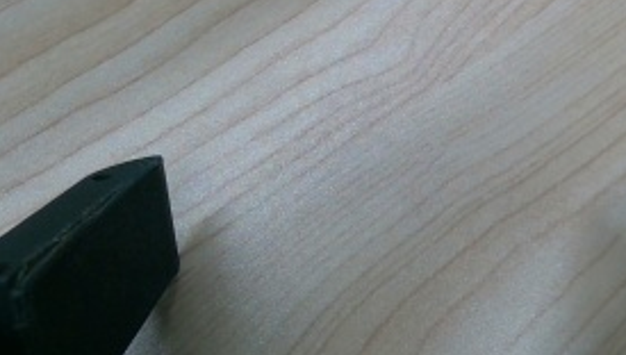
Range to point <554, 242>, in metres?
Point <554, 242> sits 0.067 m from the camera.

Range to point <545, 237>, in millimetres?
In camera coordinates, point <545, 237> has a depth of 67 mm.

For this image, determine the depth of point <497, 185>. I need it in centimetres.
Point <497, 185> has a depth from the camera of 7.1 cm.

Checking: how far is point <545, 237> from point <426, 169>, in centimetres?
distance from point <545, 237> to point <426, 169> is roughly 2.0 cm

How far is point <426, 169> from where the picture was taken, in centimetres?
The depth of point <426, 169> is 7.2 cm.

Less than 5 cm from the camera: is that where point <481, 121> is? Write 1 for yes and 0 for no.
0

